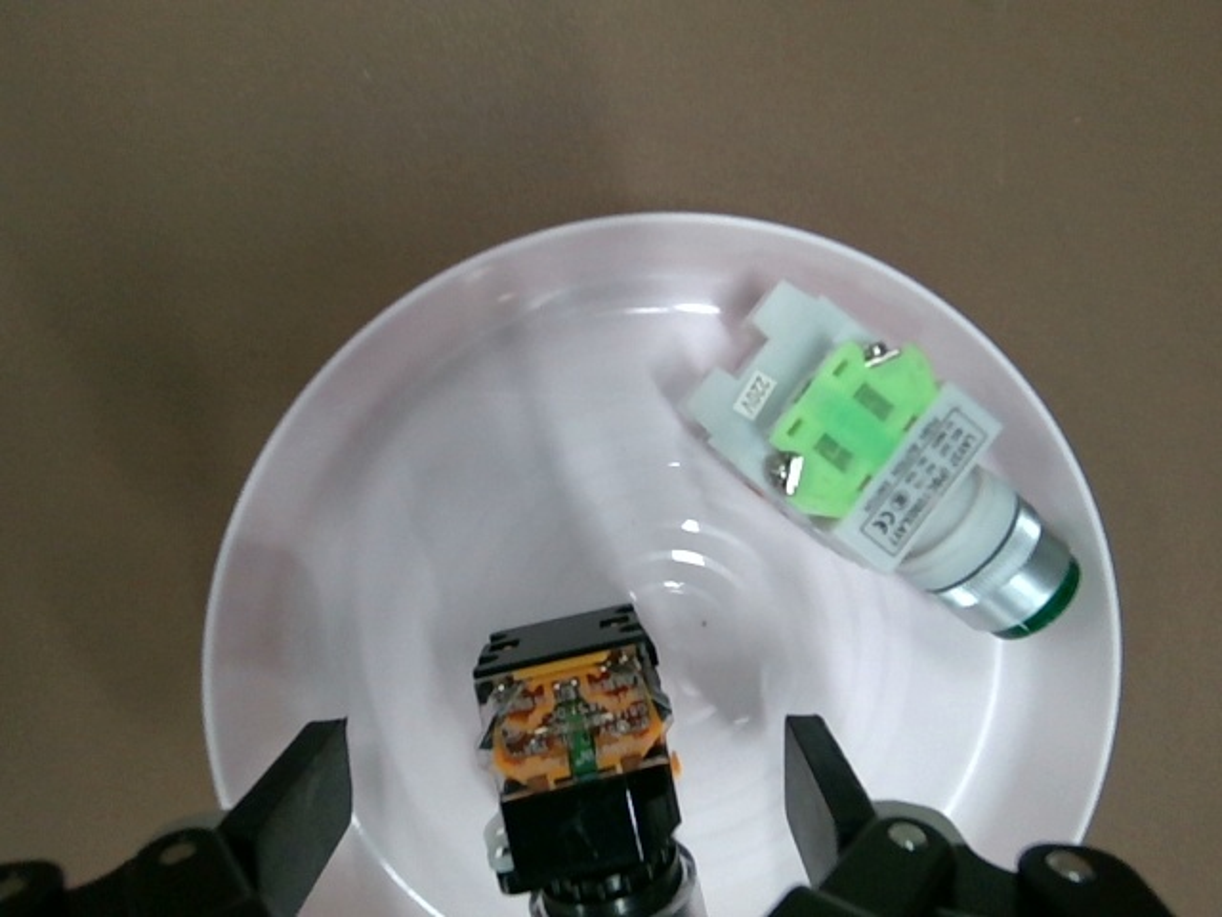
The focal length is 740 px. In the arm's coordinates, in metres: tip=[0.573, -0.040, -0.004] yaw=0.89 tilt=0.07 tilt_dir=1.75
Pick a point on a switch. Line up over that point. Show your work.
Switch: at (573, 736)
Where the gripper would land: (566, 730)
Gap right in the image: about 0.002 m
Gap up in the image: about 0.010 m
Image right, in the arm's axes = (cos(yaw), sin(yaw)) = (cos(0.89), sin(0.89)) = (0.629, 0.777)
Image up, in the arm's axes = (-sin(yaw), cos(yaw)) = (-0.777, 0.629)
Move = gap right * image right + gap up * image up = 0.002 * (0.629, 0.777) + 0.010 * (-0.777, 0.629) = (-0.007, 0.008) m
New position = tip + move = (0.573, -0.040) + (-0.007, 0.008) = (0.566, -0.032) m
Length of the move = sqrt((-0.007)^2 + 0.008^2) = 0.011 m
Lined up before the move (within 0.02 m)? 0.011 < 0.02, so yes
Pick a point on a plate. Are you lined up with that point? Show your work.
Plate: at (440, 478)
Where the gripper would land: (566, 730)
Gap right in the image: about -0.025 m
Gap up in the image: about 0.057 m
Image right, in the arm's axes = (cos(yaw), sin(yaw)) = (cos(0.89), sin(0.89)) = (0.629, 0.777)
Image up, in the arm's axes = (-sin(yaw), cos(yaw)) = (-0.777, 0.629)
Move = gap right * image right + gap up * image up = -0.025 * (0.629, 0.777) + 0.057 * (-0.777, 0.629) = (-0.060, 0.016) m
New position = tip + move = (0.573, -0.040) + (-0.060, 0.016) = (0.513, -0.024) m
Length of the move = sqrt((-0.060)^2 + 0.016^2) = 0.062 m
Lined up (within 0.02 m)? 0.062 >= 0.02, so no
